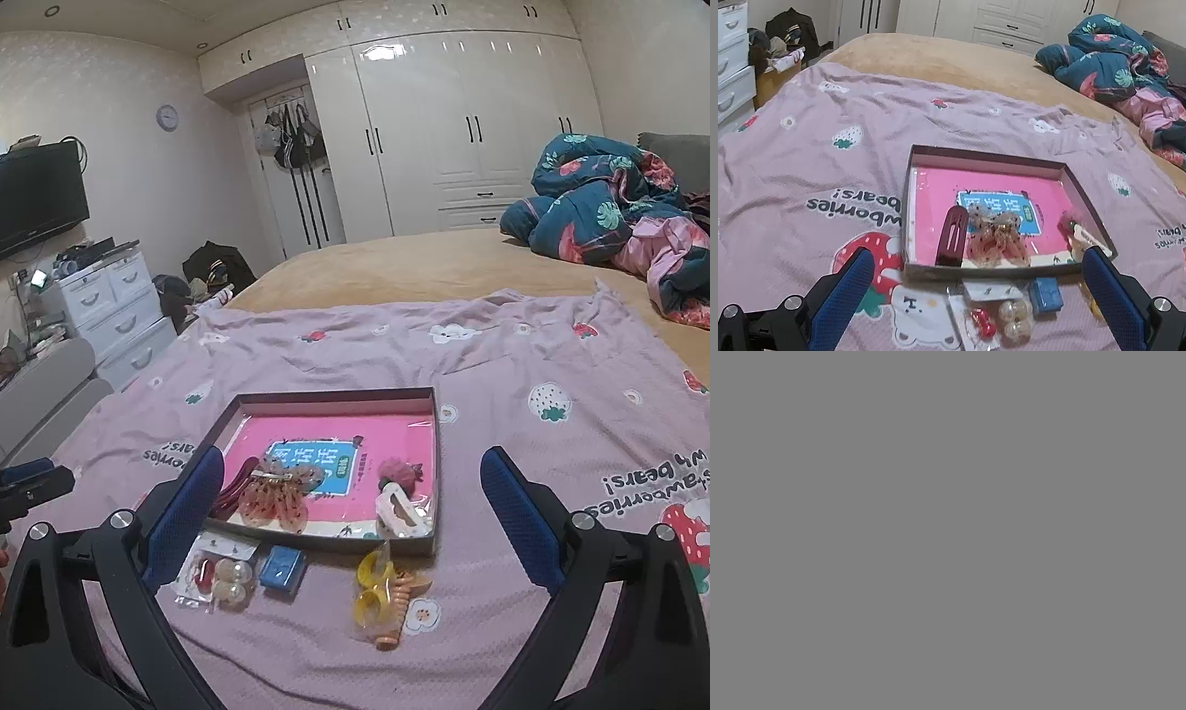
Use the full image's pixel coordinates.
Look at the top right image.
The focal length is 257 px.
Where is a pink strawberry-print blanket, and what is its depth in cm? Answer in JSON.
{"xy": [810, 164], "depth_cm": 35.7}
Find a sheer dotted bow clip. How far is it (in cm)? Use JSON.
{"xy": [997, 239], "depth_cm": 32.2}
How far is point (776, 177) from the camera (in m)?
0.314
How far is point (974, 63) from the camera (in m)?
1.122
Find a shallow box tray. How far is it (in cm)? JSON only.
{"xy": [1083, 198], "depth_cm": 43.6}
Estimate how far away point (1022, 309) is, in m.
0.245
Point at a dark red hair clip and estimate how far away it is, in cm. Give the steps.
Location: (952, 239)
Edge pixels: (941, 234), (966, 238)
Size in pixels = √((966 - 941)² + (238 - 234)²) = 25 px
True size ≈ 3.4 cm
Distance = focal length · true size / size in pixels = 257 · 3.4 / 25 = 35.0 cm
